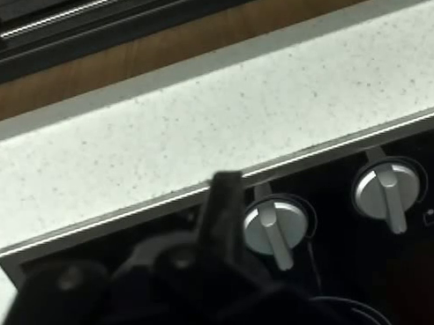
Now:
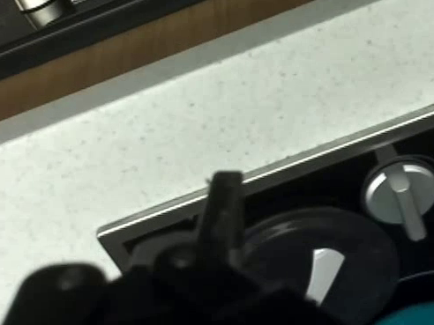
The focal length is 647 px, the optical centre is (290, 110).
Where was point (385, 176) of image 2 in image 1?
[257, 212]
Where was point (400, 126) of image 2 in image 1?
[273, 167]
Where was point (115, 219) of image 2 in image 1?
[14, 243]
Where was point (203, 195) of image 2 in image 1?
[94, 223]
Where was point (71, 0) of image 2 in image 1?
[0, 36]
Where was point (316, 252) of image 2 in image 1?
hidden
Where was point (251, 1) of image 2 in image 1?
[157, 49]
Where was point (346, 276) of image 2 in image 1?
hidden
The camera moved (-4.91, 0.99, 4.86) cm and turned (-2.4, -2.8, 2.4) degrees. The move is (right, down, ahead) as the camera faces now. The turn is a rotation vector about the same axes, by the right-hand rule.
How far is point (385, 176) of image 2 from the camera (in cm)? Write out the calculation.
Same point in image 1: (257, 212)
Lens distortion: small
Corrected for the turn = (257, 212) rotated by (2.4, 2.8, -2.4) degrees = (292, 185)
Shift in x = 292 - 385 = -93 px
Pixels from centre = 292 - 290 = 2 px
Depth = (focal length × move right - pixels from centre × move ahead) / shift = (647 × (-4.91) - 2 × 4.86) / (-93) = (-3176.77 - 9.72) / (-93) = -3186.49 / (-93) = 34.3 cm
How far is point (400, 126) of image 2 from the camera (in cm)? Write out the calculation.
Same point in image 1: (273, 167)
Lens distortion: small
Corrected for the turn = (273, 167) rotated by (2.4, 2.8, -2.4) degrees = (306, 140)
Shift in x = 306 - 400 = -94 px
Pixels from centre = 306 - 290 = 16 px
Depth = (focal length × move right - pixels from centre × move ahead) / shift = (647 × (-4.91) - 16 × 4.86) / (-94) = (-3176.77 - 77.76) / (-94) = -3254.53 / (-94) = 34.6 cm
